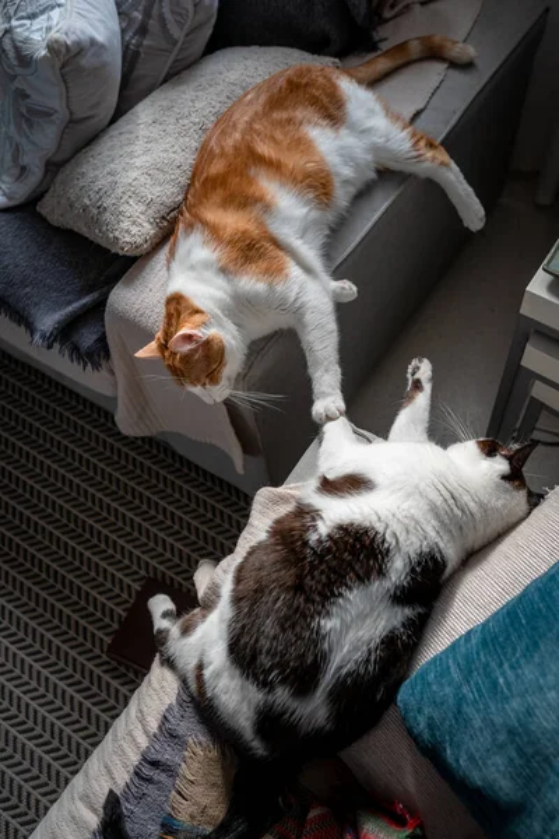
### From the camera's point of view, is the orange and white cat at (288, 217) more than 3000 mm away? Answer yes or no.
no

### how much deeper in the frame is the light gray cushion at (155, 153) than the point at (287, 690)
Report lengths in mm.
285

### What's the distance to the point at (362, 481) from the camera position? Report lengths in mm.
907

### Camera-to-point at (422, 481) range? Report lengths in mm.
902

